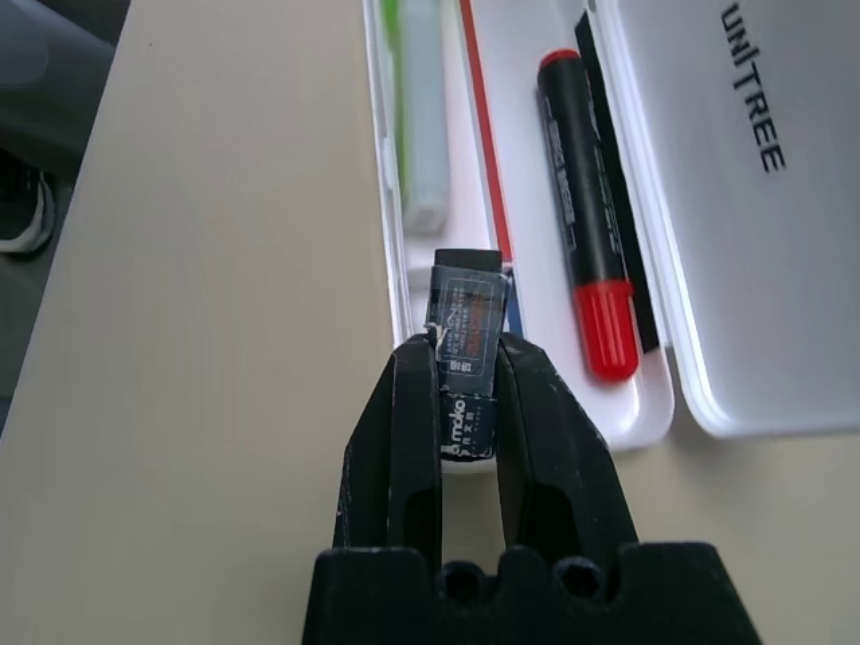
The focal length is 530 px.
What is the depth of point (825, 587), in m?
0.181
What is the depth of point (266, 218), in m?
0.177
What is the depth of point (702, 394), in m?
0.167
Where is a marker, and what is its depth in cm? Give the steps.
Location: (593, 241)
Edge pixels: (562, 221), (613, 211)
Apparent size = √((613 - 562)² + (221 - 211)²) = 52 px
Real size ≈ 1.8 cm
Depth = focal length · real size / apparent size = 530 · 1.8 / 52 = 18.3 cm
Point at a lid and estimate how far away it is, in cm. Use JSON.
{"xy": [735, 97], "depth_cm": 15.0}
